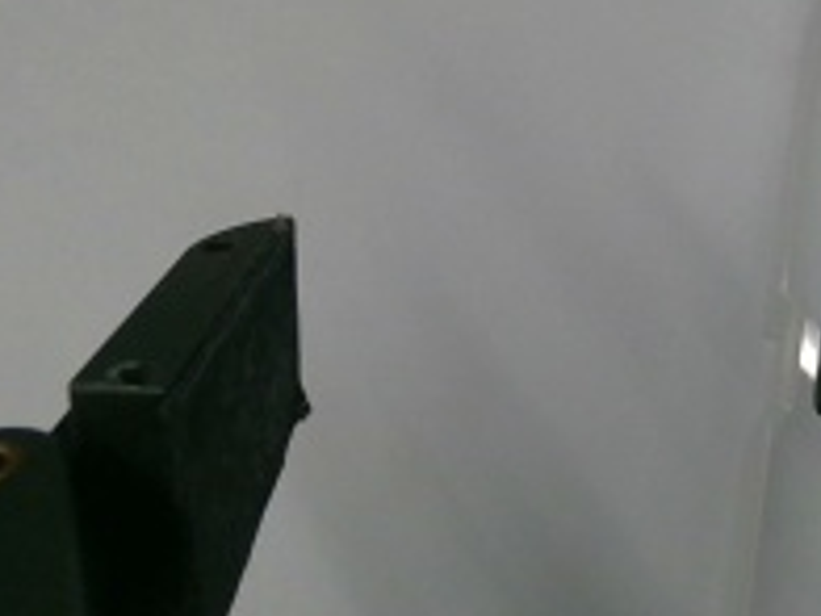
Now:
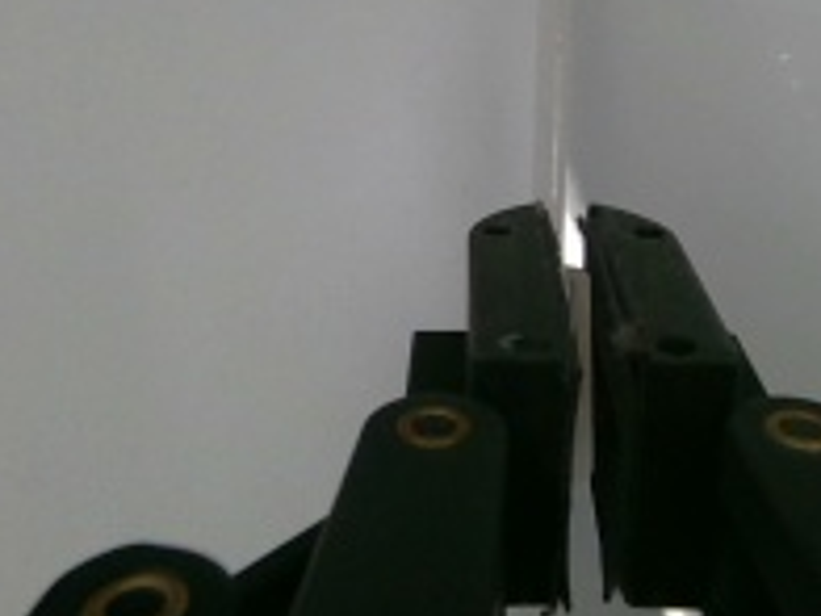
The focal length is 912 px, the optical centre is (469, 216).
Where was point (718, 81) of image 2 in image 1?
[101, 242]
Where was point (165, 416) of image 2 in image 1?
out of view
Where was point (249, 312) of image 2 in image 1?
out of view
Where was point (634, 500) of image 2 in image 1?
on the gripper
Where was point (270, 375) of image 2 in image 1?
out of view
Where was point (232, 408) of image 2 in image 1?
out of view
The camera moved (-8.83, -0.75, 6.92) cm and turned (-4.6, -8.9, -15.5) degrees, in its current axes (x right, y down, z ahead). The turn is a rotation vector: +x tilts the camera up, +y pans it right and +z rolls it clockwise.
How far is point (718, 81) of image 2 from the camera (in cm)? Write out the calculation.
Match in image 1: (101, 242)
Lens distortion: small
Without the rotation = (101, 242) rotated by (4.6, 8.9, 15.5) degrees = (270, 93)
Disparity in x = 270 − 718 = -448 px
Pixels from centre = 270 − 469 = -199 px
Depth = (focal length × move right − pixels from centre × move ahead) ÷ disparity = (912 × (-8.83) − (-199) × 6.92) ÷ (-448) = (-8052.96 − (-1377.08)) ÷ (-448) = -6675.88 ÷ (-448) = 14.9 cm
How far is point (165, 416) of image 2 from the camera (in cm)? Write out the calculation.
Match in image 1: out of view, so can't triangulate
Depth ≈ 12.9 cm
